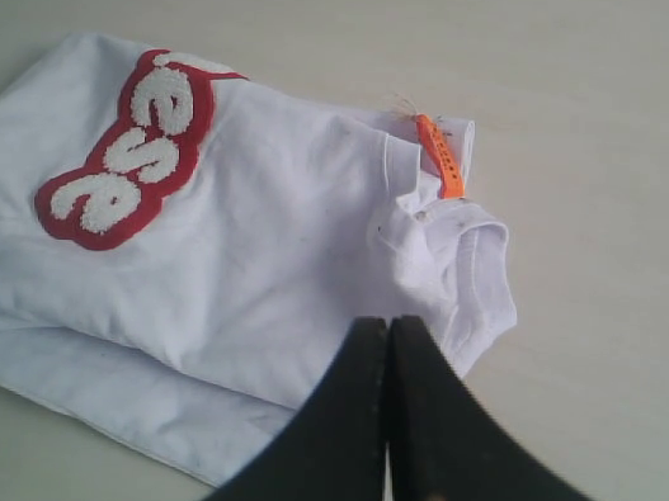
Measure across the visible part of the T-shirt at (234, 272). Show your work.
Real size ≈ 20.1 cm
Opposite edges: (186, 472), (278, 91)
Size in pixels = √((278 - 186)² + (472 - 91)²) = 392 px
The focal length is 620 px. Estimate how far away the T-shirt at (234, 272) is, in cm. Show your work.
Distance = focal length · real size / size in pixels = 620 · 20.1 / 392 = 31.8 cm
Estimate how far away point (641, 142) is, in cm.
39.4
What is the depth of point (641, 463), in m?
0.27
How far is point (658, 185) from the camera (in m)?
0.37
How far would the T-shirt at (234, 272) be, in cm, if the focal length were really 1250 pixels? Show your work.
Distance = focal length · real size / size in pixels = 1250 · 20.1 / 392 = 64.1 cm
